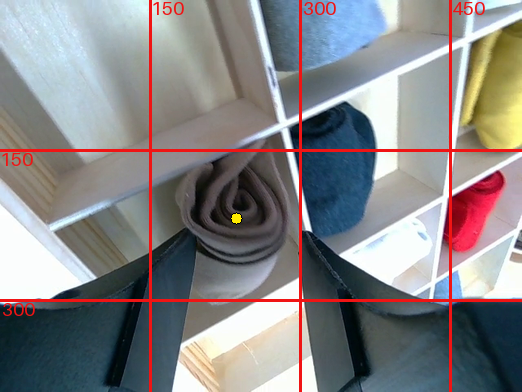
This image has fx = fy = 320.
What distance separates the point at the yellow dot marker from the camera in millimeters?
147 mm
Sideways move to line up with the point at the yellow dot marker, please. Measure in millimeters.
left 5 mm
